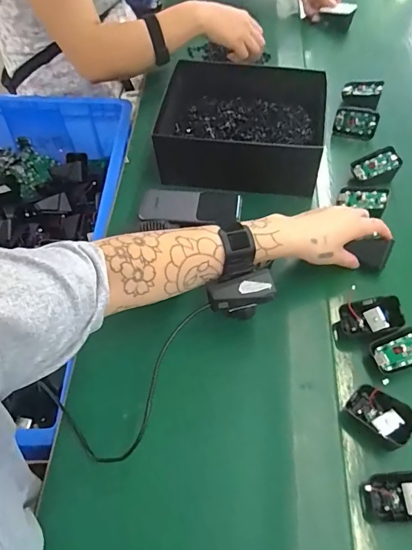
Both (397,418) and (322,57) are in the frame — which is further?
(322,57)

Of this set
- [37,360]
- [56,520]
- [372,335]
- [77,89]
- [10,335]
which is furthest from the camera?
[77,89]

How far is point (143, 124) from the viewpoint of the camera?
0.713 metres

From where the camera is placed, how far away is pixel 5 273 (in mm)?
271

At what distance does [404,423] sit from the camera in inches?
15.27

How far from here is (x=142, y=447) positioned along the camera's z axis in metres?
0.412

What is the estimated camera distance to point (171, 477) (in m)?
0.398

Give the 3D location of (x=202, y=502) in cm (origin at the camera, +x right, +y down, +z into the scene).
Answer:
(-0.3, 22.6, 38.3)

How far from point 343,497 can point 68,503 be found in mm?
267

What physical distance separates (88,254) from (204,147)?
0.922 feet

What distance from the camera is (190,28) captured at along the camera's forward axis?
2.407 ft

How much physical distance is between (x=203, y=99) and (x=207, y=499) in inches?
22.95

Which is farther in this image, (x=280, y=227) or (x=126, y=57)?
(x=126, y=57)

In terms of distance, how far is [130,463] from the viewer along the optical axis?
40.3 cm

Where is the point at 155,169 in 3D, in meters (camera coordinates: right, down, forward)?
(-0.075, -0.157, 0.636)

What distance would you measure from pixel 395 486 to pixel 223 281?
10.36 inches

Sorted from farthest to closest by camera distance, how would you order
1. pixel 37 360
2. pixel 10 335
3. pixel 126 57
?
pixel 126 57, pixel 37 360, pixel 10 335

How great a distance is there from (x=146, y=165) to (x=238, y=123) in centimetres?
15.8

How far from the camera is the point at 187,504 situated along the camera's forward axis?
383 millimetres

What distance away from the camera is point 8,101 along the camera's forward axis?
0.828m

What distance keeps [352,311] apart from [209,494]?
0.862 ft

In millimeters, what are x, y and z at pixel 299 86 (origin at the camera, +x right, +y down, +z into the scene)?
(150, -295, 659)
